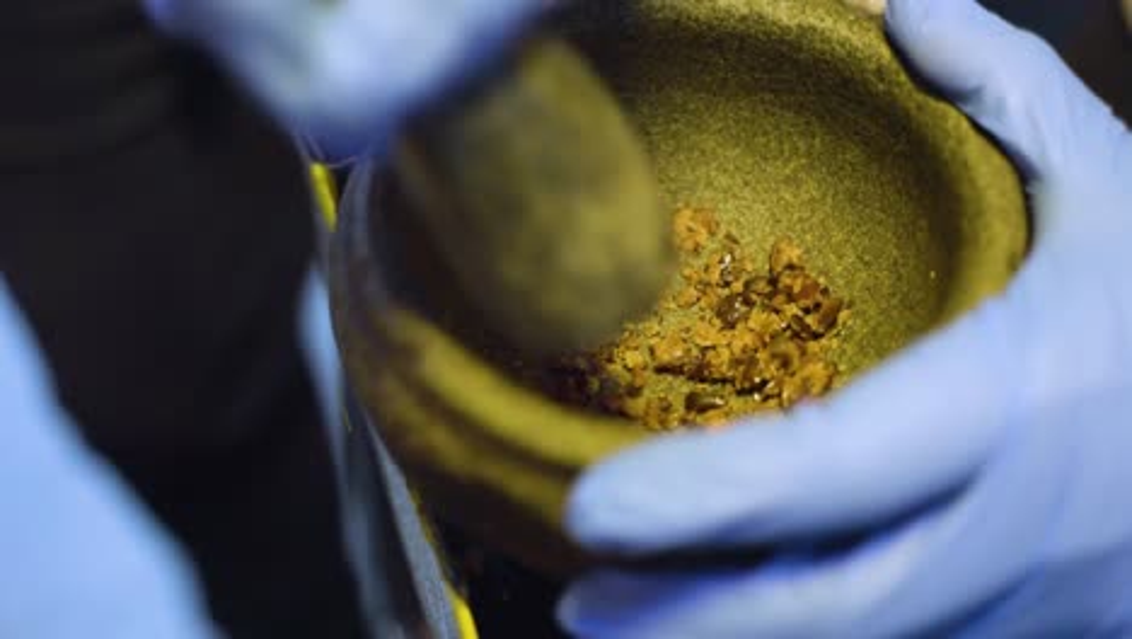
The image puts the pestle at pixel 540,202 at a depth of 39.8 cm.
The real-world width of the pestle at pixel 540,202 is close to 5.5 cm.
